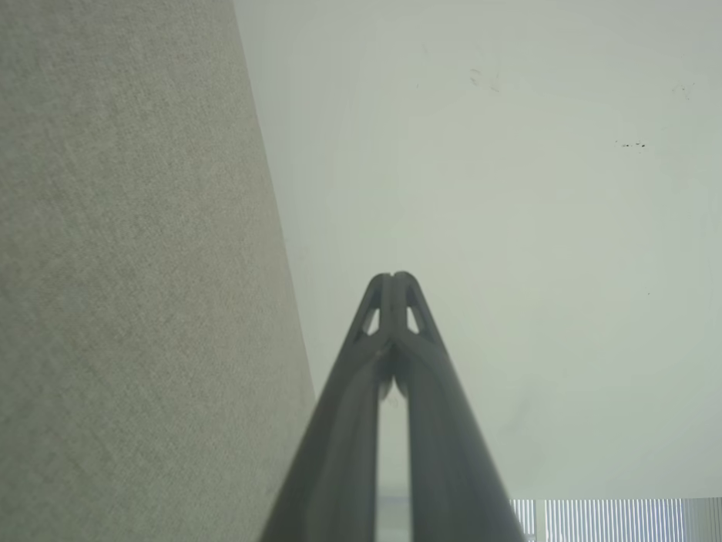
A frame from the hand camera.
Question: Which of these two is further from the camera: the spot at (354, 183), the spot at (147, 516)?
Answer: The spot at (354, 183)

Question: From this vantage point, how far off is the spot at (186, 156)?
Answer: About 244 mm

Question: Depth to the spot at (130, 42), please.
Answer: About 195 mm

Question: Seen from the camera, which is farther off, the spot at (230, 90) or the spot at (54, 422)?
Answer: The spot at (230, 90)

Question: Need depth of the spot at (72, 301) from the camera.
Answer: About 168 mm

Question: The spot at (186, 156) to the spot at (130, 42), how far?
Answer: About 66 mm

